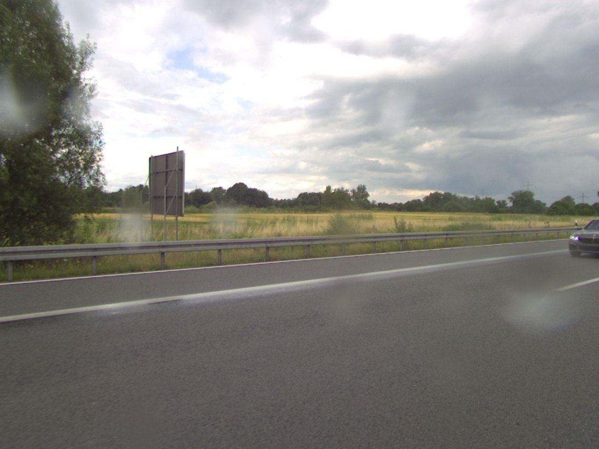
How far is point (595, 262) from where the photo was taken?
621 inches

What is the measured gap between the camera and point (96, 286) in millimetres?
8992

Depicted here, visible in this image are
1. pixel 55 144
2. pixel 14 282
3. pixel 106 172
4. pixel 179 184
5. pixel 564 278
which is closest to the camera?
pixel 14 282

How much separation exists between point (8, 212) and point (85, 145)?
339 cm

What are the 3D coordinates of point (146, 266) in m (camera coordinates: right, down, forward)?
(-4.37, 1.17, 12.82)

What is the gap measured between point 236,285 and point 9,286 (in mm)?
4721

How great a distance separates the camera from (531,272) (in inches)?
513

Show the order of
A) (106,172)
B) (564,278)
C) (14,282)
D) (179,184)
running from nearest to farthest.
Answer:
(14,282) → (564,278) → (106,172) → (179,184)

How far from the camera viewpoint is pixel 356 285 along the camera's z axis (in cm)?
1000

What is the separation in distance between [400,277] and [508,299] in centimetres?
303

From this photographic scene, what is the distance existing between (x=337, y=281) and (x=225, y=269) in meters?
3.46

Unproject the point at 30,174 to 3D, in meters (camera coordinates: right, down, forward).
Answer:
(-6.84, -1.22, 11.10)

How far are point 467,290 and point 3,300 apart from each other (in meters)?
8.60

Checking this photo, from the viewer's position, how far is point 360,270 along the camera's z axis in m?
12.6

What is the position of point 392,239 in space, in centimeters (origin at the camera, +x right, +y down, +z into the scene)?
(423, 68, 2214)

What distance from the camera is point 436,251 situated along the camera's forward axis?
19562 mm

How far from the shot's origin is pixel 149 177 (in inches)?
775

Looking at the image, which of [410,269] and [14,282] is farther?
[410,269]

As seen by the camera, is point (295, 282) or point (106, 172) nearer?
point (295, 282)

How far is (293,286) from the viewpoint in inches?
373

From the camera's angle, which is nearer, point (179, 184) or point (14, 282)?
point (14, 282)

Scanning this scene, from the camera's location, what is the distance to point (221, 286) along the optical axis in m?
9.34

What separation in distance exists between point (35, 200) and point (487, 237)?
24.4 meters
